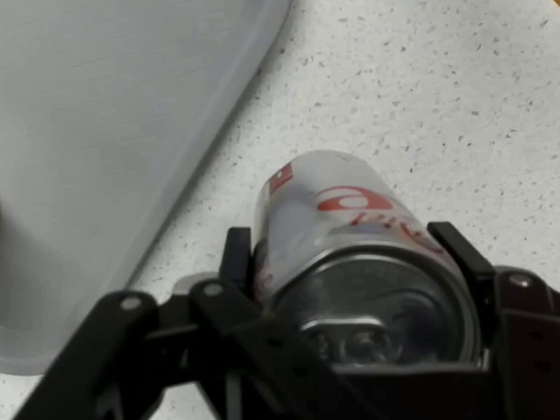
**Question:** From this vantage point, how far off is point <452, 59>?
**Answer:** ~0.243m

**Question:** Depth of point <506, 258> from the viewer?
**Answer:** ~0.283m

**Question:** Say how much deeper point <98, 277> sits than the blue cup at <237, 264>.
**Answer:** no blue cup in view

